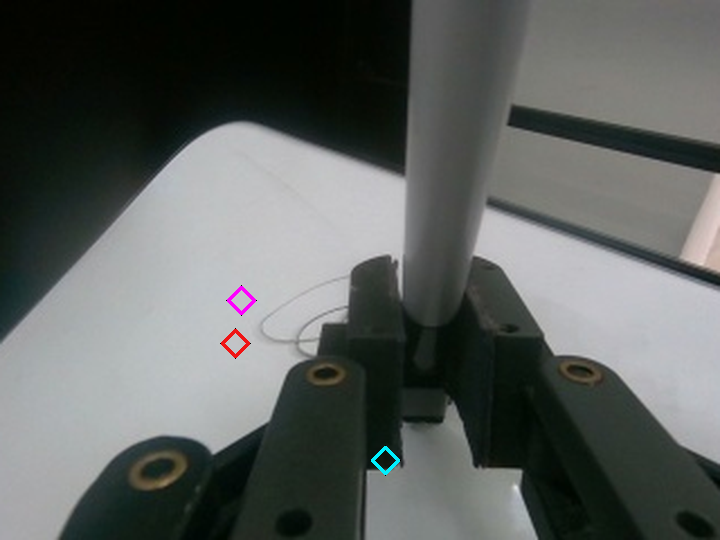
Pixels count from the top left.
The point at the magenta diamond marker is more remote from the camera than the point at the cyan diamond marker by 3.3 inches.
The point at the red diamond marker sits 6.0 inches from the camera.
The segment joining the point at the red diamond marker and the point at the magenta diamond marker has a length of 0.6 inches.
